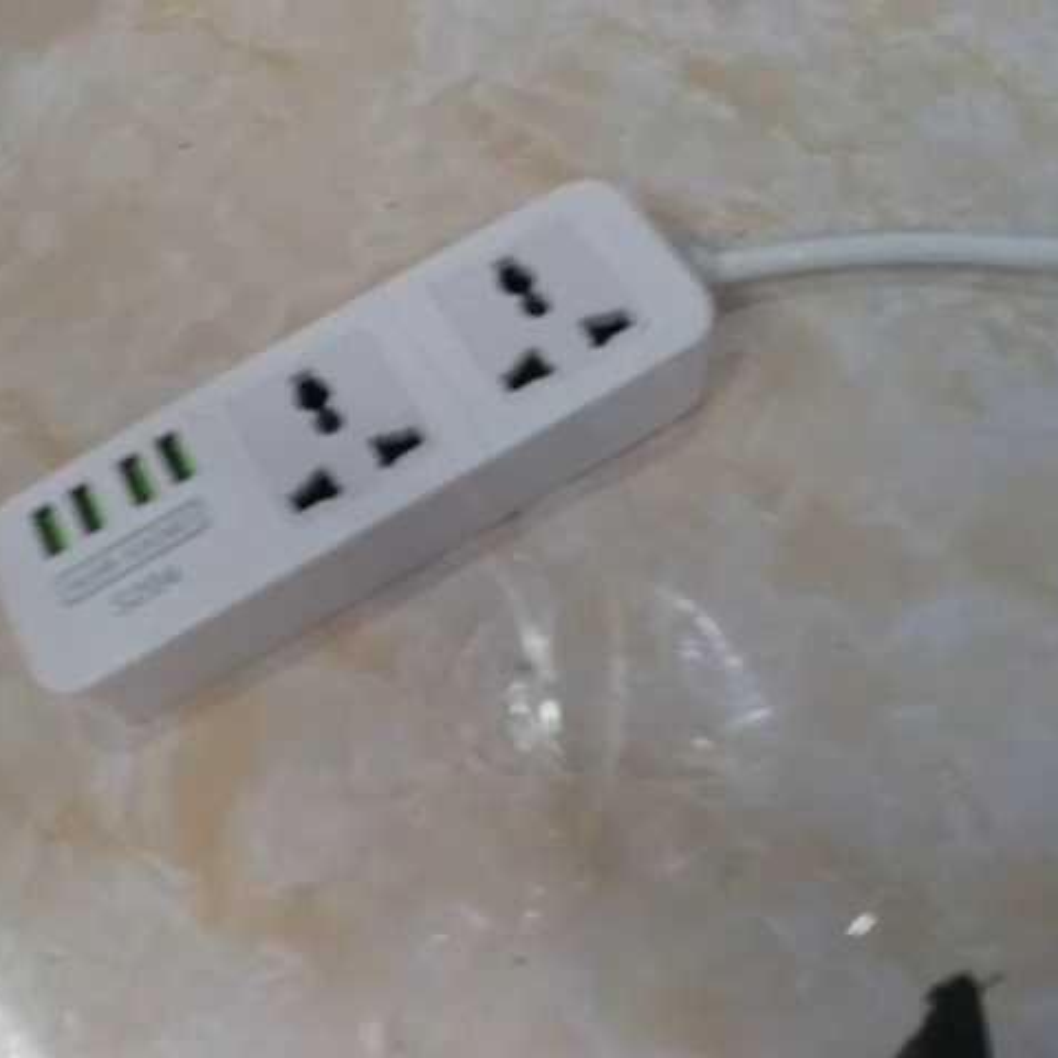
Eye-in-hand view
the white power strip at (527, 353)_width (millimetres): 55
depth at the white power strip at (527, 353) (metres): 0.225
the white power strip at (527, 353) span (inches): 6.2
